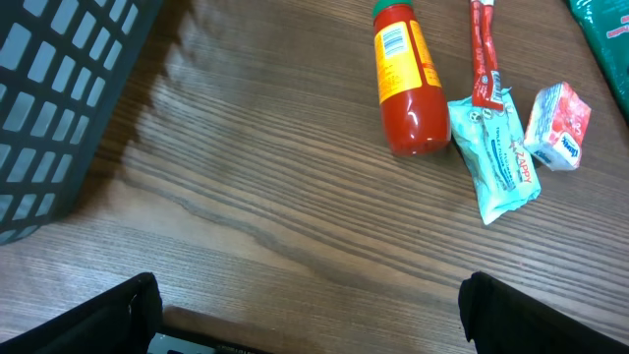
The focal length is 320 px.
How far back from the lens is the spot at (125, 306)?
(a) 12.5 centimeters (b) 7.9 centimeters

(b) 7.9 centimeters

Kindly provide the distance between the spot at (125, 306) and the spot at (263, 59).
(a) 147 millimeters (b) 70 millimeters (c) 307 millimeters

(c) 307 millimeters

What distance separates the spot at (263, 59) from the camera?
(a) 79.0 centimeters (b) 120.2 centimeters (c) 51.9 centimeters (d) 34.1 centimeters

(d) 34.1 centimeters

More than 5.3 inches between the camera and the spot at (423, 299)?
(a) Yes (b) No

(a) Yes

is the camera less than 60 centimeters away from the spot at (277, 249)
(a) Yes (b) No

(a) Yes

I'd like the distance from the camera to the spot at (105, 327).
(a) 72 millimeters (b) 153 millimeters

(a) 72 millimeters

